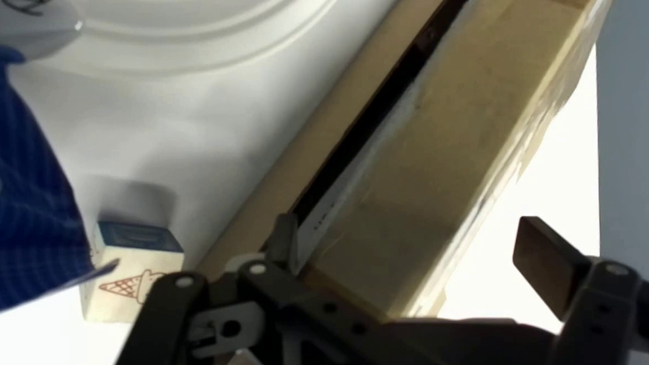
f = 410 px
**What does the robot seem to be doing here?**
Possibly opening or closing a cardboard box

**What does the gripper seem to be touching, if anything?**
Apparently the cardboard box

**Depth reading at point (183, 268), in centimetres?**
20 cm.

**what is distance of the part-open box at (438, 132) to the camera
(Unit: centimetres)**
15 cm.

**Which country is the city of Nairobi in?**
Kenya

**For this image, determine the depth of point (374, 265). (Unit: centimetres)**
15 cm.

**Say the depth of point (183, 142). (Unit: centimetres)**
18 cm.

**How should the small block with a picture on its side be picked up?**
Gently, by two opposite sides

